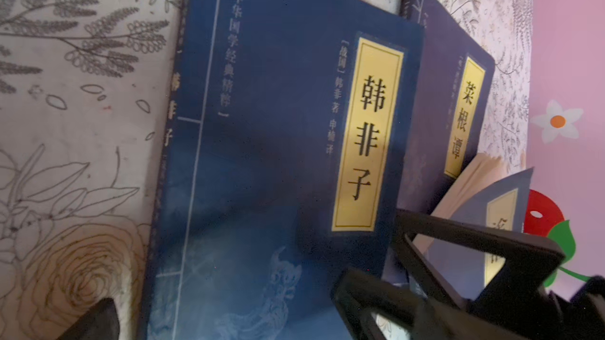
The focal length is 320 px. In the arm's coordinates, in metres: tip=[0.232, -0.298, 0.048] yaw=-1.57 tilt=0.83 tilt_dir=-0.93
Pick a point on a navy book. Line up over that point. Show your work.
Navy book: pixel (270, 154)
Where the gripper would land: (203, 277)
Error right in the image ≈ 0.029 m
Error up in the image ≈ 0.042 m
Image right, in the arm's axes = (cos(yaw), sin(yaw)) = (cos(-1.57), sin(-1.57)) = (0.001, -1.000)
Image up, in the arm's axes = (-sin(yaw), cos(yaw)) = (1.000, 0.001)
Move = error right × image right + error up × image up = 0.029 × (0.001, -1.000) + 0.042 × (1.000, 0.001) = (0.042, -0.029) m
Goal = tip + move = (0.232, -0.298) + (0.042, -0.029) = (0.274, -0.327) m
Length of the move = √(0.042² + (-0.029)²) = 0.051 m
Lined up already (within 0.02 m)? 0.051 ≥ 0.02, so no
